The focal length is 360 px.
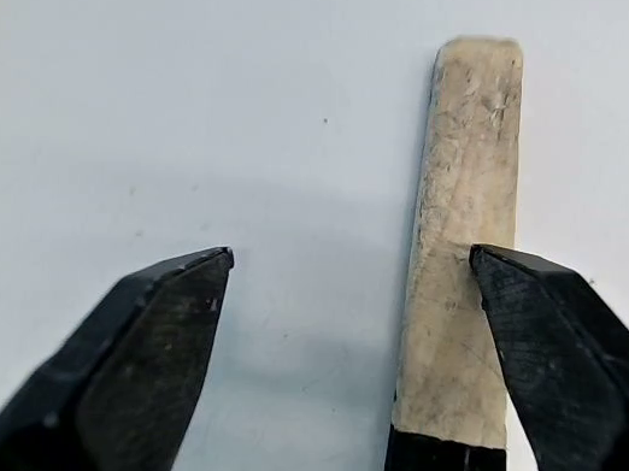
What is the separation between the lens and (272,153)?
129mm

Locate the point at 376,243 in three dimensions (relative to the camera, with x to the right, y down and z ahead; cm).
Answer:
(2.0, 0.3, 11.7)

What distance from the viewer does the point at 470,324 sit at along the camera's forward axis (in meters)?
0.096

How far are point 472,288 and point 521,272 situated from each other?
0.029 meters

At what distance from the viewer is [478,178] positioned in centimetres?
10.8

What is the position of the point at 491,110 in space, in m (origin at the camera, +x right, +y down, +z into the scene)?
(0.056, -0.040, 0.113)

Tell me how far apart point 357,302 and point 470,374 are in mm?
38

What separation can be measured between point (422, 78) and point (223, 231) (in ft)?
0.291

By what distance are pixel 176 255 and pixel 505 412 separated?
10.6 centimetres

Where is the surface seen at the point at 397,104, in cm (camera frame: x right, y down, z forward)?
(3.0, -4.7, 13.0)

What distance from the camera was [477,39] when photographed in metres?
0.121

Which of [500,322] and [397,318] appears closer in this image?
[500,322]

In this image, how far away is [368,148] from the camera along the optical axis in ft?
0.414

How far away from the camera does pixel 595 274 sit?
0.107 metres

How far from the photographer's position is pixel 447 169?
0.110m

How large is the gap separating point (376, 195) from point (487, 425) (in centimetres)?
7.3

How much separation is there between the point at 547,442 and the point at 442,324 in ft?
0.128

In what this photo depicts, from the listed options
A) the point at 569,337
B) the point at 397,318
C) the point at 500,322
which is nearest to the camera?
the point at 569,337

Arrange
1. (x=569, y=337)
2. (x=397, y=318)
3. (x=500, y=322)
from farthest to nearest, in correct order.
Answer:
1. (x=397, y=318)
2. (x=500, y=322)
3. (x=569, y=337)

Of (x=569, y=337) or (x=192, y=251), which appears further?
(x=192, y=251)

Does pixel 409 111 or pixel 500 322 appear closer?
pixel 500 322

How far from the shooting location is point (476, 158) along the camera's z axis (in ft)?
0.361

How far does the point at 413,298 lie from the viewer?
102mm
